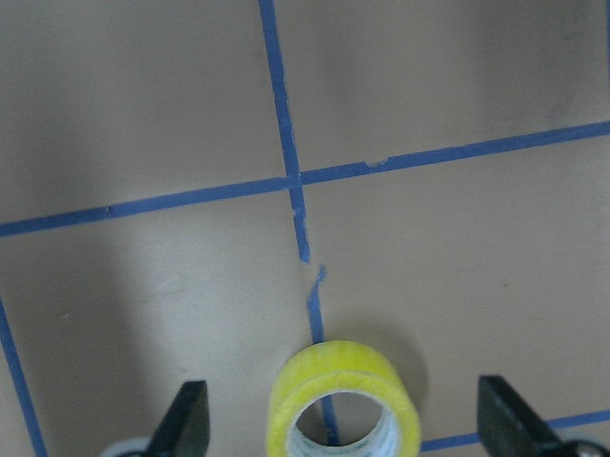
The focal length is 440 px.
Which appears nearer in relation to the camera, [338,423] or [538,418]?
[538,418]

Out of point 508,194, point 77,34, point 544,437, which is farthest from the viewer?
point 508,194

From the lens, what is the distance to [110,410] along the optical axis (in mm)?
356

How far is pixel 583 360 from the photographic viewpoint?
36.3 centimetres

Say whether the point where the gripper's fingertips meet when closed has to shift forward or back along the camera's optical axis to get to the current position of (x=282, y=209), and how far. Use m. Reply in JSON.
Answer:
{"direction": "forward", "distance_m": 0.170}

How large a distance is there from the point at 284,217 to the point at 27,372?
23.8 centimetres

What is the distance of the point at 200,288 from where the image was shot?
0.340m

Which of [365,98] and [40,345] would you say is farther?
[40,345]

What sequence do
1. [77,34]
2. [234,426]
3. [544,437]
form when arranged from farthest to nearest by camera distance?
[234,426], [77,34], [544,437]

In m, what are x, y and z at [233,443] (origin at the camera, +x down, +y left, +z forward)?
(0.177, 0.061, 0.367)

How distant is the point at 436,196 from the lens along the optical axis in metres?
0.332

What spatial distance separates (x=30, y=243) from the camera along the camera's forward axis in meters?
0.328

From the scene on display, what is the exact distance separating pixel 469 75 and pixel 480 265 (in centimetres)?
14.2

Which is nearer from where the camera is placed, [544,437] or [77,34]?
[544,437]

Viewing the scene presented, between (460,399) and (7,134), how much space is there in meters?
0.402

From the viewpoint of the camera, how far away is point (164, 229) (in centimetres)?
33.0

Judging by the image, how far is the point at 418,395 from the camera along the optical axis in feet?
1.196

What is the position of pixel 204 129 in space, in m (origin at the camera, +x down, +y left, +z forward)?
(-0.072, 0.073, 0.317)

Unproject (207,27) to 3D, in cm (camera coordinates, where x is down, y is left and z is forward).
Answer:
(-14.0, 6.8, 30.4)

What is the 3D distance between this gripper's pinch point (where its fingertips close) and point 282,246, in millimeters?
183

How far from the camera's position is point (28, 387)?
1.147 ft

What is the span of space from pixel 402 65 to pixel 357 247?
135 millimetres

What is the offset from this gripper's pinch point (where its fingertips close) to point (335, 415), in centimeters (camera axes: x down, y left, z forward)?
(9.6, -1.1, 20.5)

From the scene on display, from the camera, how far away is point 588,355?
14.25 inches

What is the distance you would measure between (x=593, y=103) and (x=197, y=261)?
12.42 inches

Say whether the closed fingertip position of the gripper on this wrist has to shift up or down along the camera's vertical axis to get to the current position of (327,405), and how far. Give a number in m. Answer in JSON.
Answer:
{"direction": "down", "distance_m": 0.086}

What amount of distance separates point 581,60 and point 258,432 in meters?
0.379
